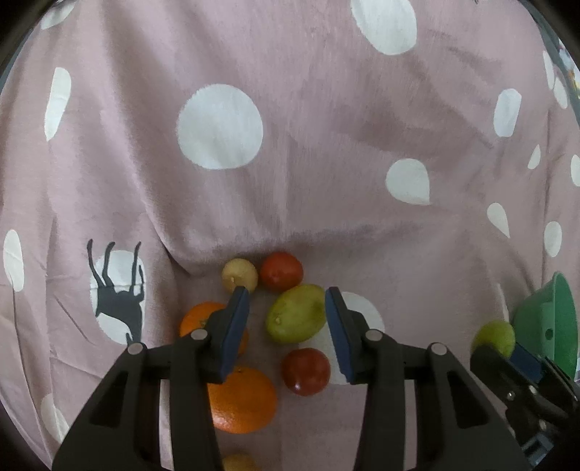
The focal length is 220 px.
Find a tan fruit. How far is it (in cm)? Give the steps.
Location: (238, 272)
Opposite edges: (221, 275), (258, 275)
Span in pixels = 258 − 221 = 37 px
Real span ≈ 2.4 cm
Depth = focal length × real span ÷ span in pixels = 220 × 2.4 ÷ 37 = 14.3 cm
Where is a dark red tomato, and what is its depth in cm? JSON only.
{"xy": [305, 367], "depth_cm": 11.1}
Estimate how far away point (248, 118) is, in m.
0.149
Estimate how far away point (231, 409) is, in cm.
8.3
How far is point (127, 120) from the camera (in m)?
0.095
